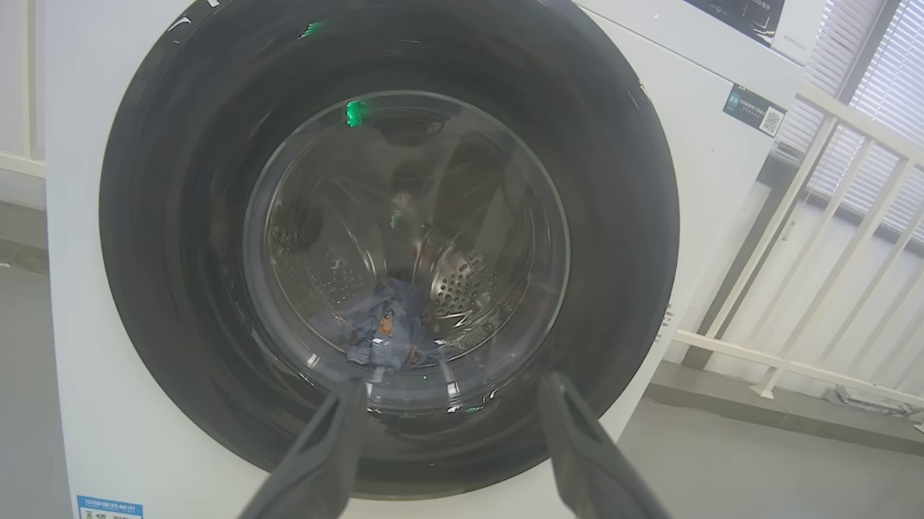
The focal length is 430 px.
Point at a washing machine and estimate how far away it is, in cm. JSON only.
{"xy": [388, 138], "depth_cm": 36.9}
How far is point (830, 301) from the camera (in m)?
1.443
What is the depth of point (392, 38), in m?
0.297
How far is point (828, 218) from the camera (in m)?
1.285
